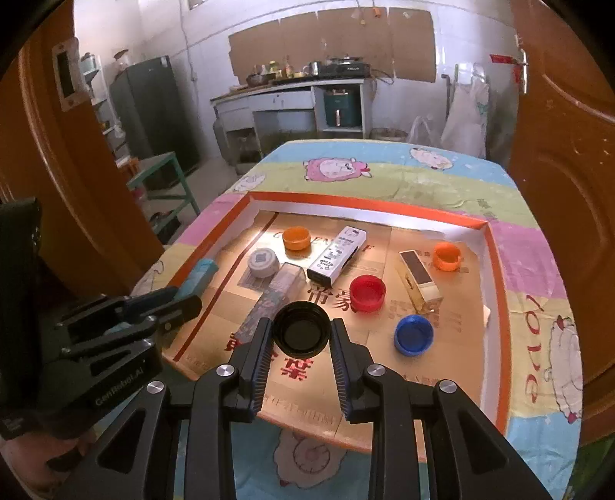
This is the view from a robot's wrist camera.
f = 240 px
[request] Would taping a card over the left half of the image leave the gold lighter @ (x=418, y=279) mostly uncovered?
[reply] yes
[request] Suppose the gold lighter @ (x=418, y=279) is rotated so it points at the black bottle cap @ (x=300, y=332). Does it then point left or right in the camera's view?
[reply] left
